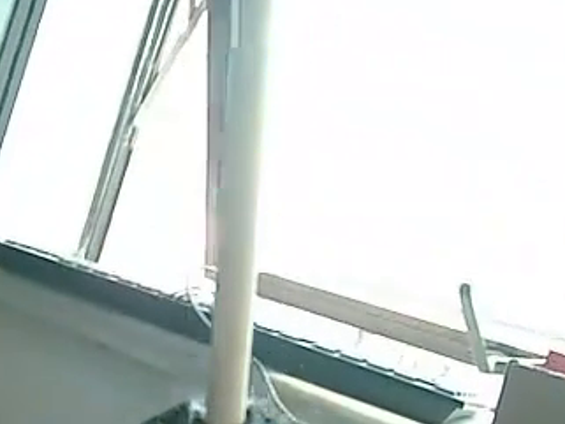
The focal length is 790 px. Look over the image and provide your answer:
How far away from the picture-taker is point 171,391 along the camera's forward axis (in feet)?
2.03

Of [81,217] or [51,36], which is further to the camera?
[81,217]

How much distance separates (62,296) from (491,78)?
1.392ft

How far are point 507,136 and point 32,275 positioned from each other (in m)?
0.44

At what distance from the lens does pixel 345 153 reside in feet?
2.60

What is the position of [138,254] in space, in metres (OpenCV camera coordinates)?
(-0.160, 0.047, 0.877)

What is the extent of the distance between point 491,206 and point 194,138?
318 millimetres

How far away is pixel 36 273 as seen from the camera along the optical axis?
683 mm

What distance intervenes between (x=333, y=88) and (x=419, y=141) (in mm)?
102

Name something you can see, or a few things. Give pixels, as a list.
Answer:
- bright window [535,116]

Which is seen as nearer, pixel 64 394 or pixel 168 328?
pixel 168 328

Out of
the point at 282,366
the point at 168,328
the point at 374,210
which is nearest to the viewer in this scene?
the point at 282,366

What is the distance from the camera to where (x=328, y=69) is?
79.4 cm

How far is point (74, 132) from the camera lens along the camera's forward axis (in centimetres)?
84.2

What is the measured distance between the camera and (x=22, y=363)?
708mm

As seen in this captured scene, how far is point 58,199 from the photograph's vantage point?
2.767 feet

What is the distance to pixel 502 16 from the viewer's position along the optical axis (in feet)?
2.35

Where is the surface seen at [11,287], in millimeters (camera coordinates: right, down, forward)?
(-240, 67, 698)
